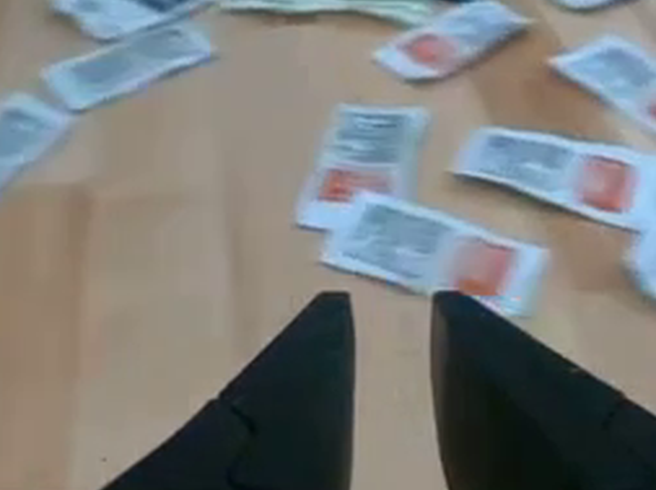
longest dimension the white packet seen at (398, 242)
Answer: I'd say 6.1 cm.
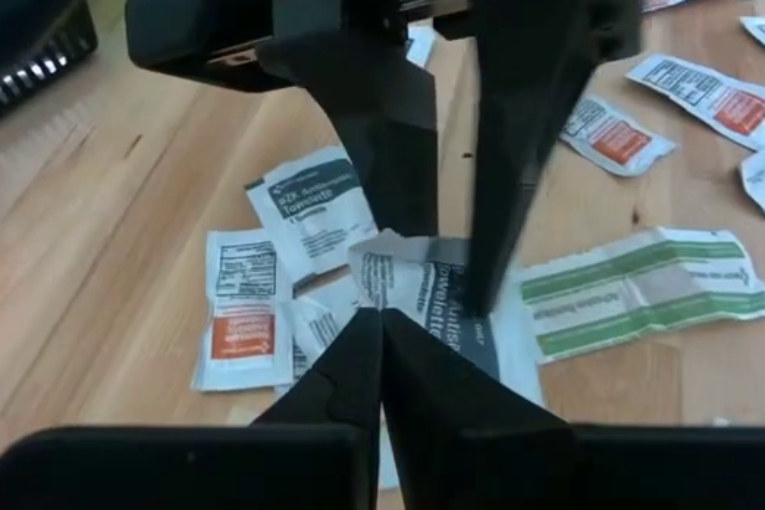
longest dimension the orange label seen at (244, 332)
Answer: I'd say 2.1 cm.
